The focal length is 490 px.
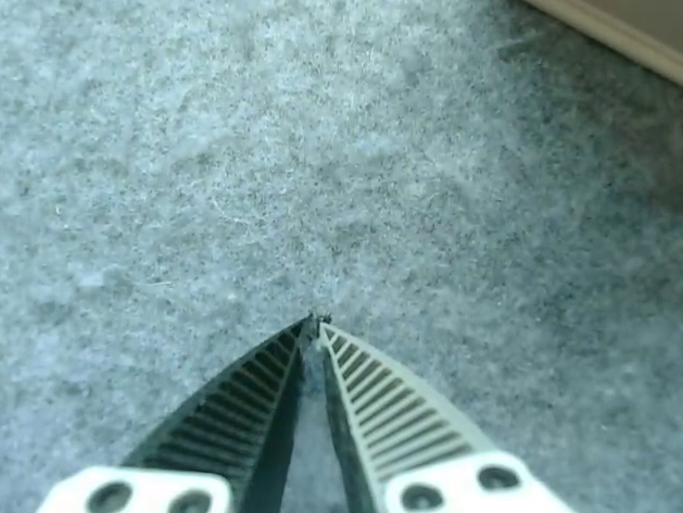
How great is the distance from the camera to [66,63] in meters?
0.152

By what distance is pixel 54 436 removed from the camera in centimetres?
14.1

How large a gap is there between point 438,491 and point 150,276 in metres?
0.104

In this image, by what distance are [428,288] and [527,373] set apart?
3.5cm

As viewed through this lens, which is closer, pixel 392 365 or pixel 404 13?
pixel 392 365

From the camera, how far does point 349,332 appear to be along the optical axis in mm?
138

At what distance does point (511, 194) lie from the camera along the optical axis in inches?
5.46

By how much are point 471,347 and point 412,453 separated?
5.8 centimetres

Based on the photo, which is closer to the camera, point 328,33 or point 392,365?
point 392,365

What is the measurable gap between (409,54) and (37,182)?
0.386ft

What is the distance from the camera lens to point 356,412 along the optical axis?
96 mm

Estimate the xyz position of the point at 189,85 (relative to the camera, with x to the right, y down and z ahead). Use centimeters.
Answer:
(-4.6, -5.2, 14.8)

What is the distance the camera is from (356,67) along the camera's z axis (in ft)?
0.477

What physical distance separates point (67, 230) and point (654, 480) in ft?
0.582

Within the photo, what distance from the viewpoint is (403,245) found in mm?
139

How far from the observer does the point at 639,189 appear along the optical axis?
0.447 feet

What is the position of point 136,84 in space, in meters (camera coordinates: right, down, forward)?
(-0.062, -0.052, 0.150)

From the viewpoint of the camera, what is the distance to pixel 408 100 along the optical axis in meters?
0.143

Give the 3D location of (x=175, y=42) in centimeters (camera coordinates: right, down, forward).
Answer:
(-5.1, -6.5, 15.0)

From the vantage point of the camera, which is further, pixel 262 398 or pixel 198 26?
pixel 198 26

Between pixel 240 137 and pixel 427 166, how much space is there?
0.056 m
